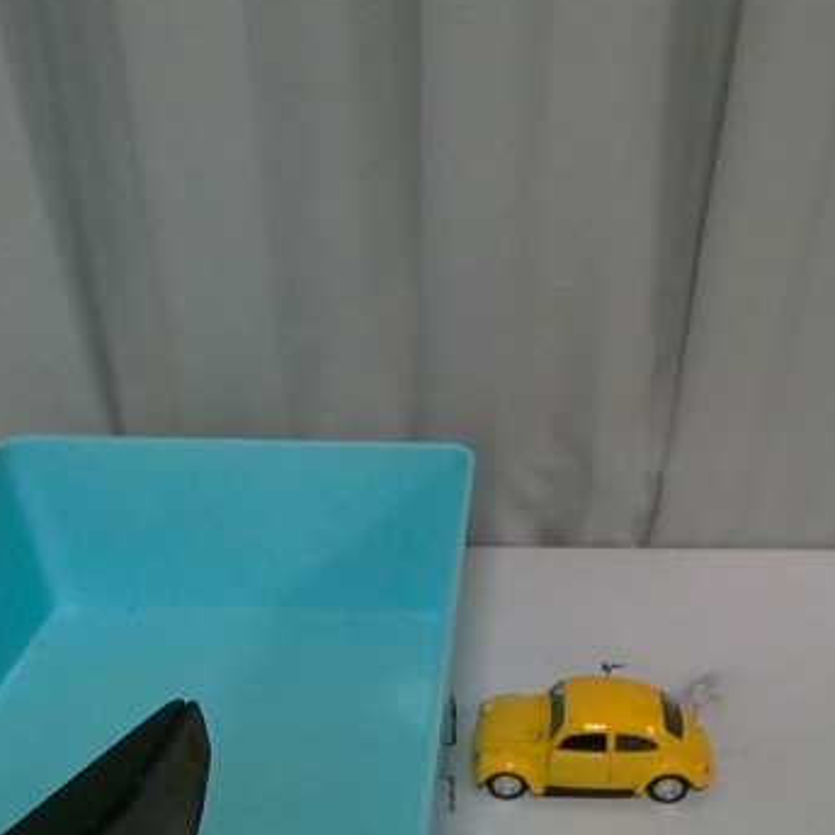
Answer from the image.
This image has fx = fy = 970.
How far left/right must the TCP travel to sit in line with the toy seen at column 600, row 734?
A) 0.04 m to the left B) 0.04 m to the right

B

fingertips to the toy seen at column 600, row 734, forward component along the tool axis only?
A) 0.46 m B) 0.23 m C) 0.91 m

B

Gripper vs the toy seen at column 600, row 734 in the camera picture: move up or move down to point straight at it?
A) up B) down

B

